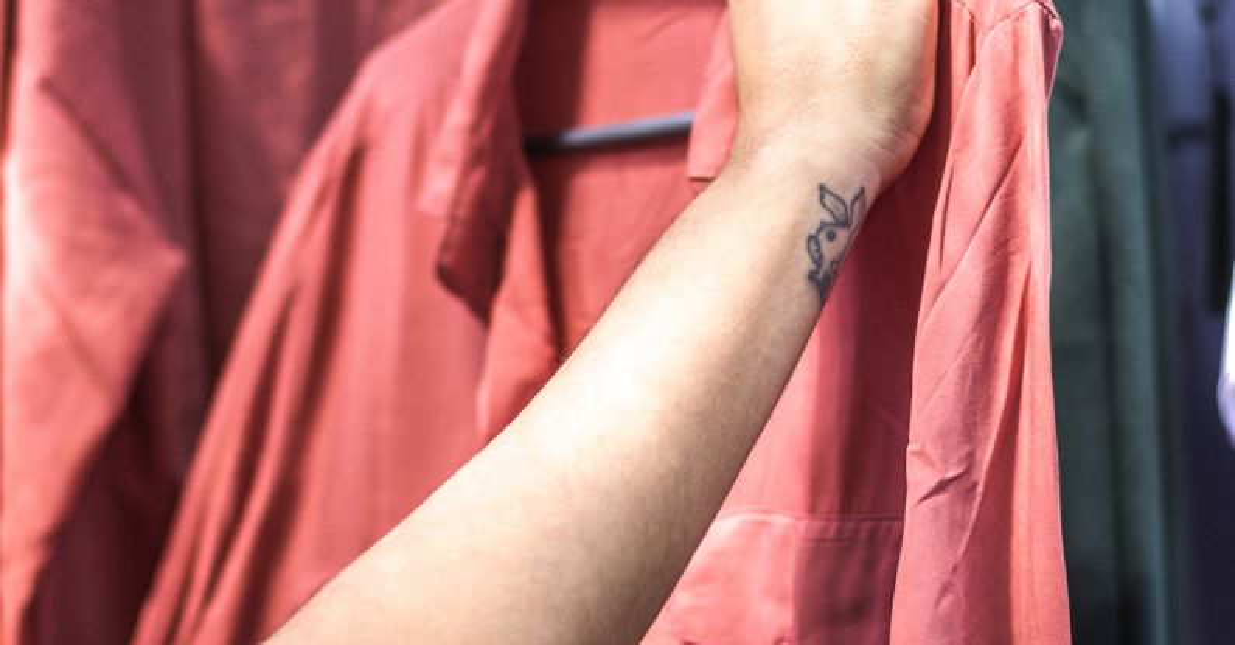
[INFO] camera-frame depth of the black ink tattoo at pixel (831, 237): 0.58m
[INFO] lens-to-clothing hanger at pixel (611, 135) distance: 0.79m
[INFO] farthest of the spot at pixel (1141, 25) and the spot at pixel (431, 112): The spot at pixel (431, 112)
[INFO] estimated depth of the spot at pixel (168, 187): 0.80m
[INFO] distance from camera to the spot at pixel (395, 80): 0.81m
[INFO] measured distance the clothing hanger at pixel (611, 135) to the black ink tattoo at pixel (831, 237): 0.23m
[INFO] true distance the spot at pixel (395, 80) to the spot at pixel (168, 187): 0.12m
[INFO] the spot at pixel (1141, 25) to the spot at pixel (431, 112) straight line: 0.33m
